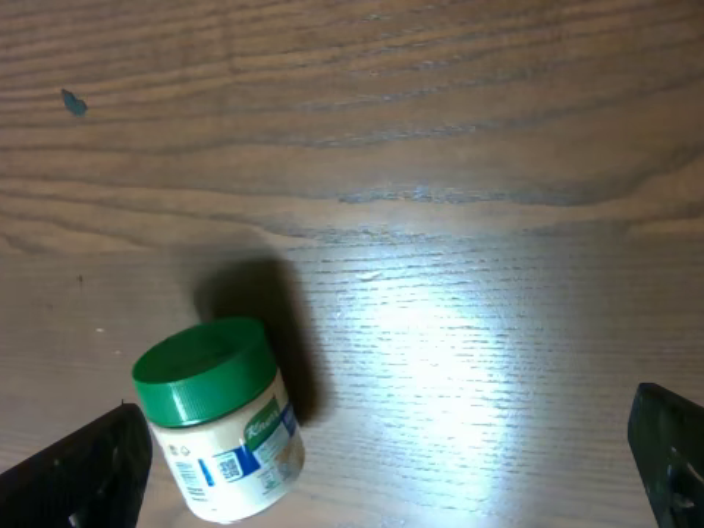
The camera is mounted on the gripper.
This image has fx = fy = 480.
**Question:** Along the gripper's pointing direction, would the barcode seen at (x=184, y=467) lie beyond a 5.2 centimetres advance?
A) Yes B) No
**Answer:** A

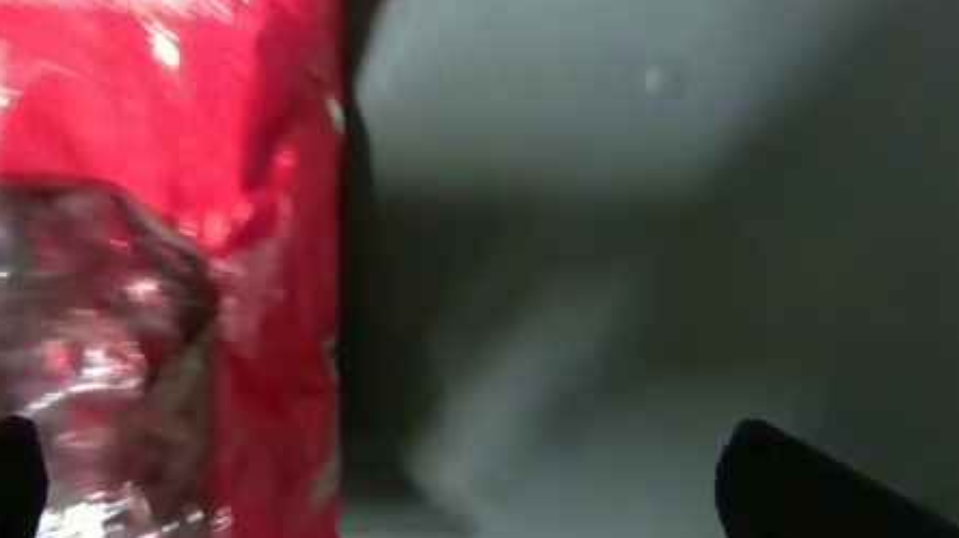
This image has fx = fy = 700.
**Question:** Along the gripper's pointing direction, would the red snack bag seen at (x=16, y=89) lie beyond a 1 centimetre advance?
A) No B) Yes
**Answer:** B

